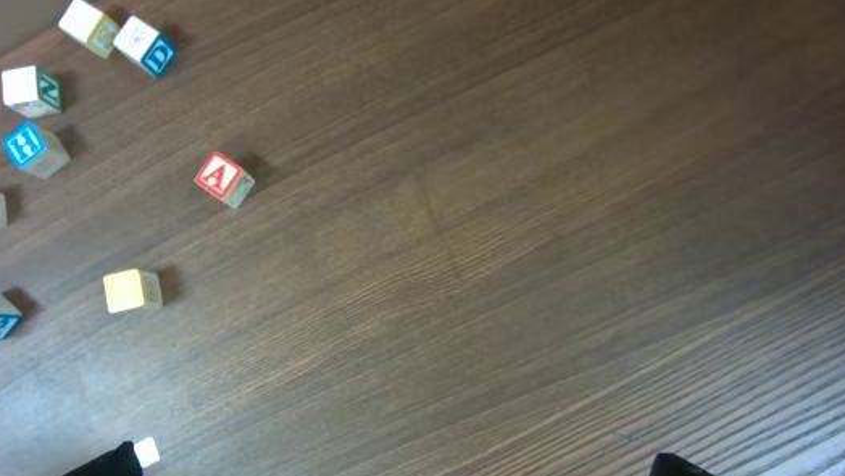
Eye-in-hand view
**Grasp planning: width of the animal-marked cube @ <34, 149>? Answer in a sentence.**
The real-world width of the animal-marked cube @ <34, 149> is close to 3.9 centimetres.

**How much distance separates the camera from the animal-marked cube @ <34, 149>? Answer in a sentence.**
The depth of the animal-marked cube @ <34, 149> is 43.0 centimetres.

**what is distance between the animal-marked cube @ <34, 149> and the pale wooden cube @ <131, 288>
Reply in plain English.**
Straight-line distance, the animal-marked cube @ <34, 149> to the pale wooden cube @ <131, 288>: 14.8 centimetres.

**Say the depth of the pale wooden cube @ <131, 288>. Answer in a sentence.**
From where the picture was taken, the pale wooden cube @ <131, 288> is about 41.1 centimetres away.

